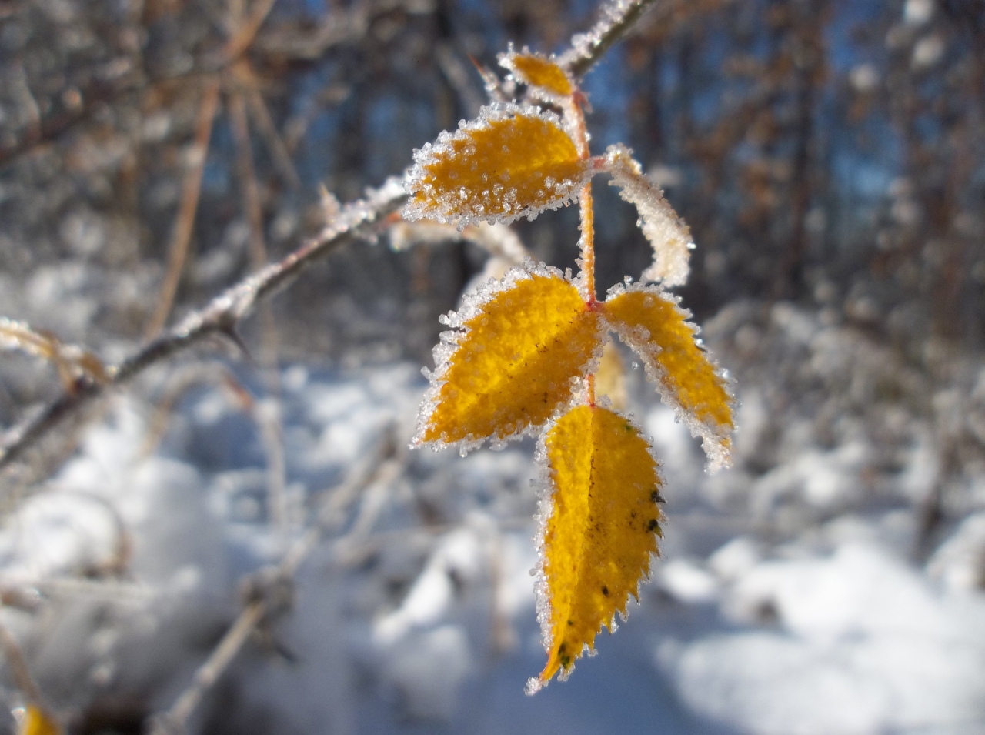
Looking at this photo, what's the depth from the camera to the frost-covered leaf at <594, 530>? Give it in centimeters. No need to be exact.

It's roughly 8 centimeters from the lens.

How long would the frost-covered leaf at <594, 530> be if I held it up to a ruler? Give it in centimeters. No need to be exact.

around 3 centimeters

